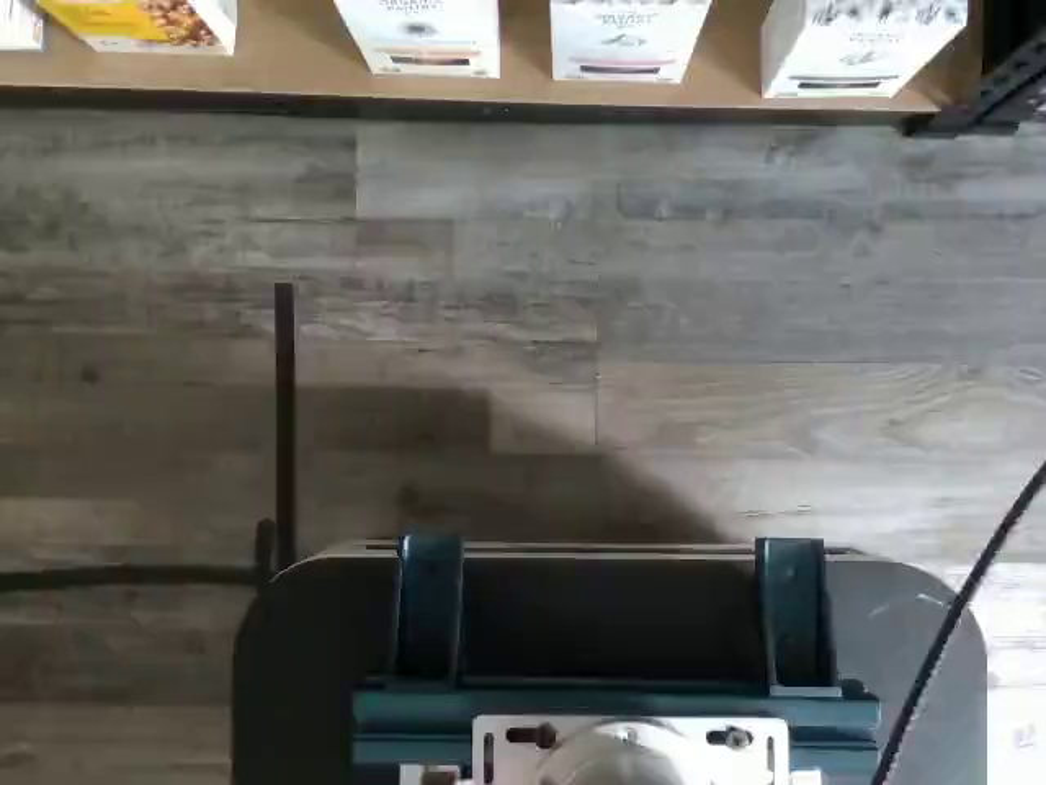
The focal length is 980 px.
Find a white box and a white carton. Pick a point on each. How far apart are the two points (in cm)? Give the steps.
White box: pixel (826, 48), depth ≈ 78.3 cm
White carton: pixel (404, 36), depth ≈ 82.7 cm
Gap in the image plane ≈ 34.0 cm
Depth gap = 82.7 - 78.3 = 4.4 cm
Total distance = sqrt(gap in the image plane^2 + depth gap^2) = sqrt(34.0^2 + 4.4^2) = 34.3 cm
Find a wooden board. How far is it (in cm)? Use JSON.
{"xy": [296, 49], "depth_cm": 92.7}
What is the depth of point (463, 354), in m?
0.995
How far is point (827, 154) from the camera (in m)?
0.989
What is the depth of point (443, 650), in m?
0.634
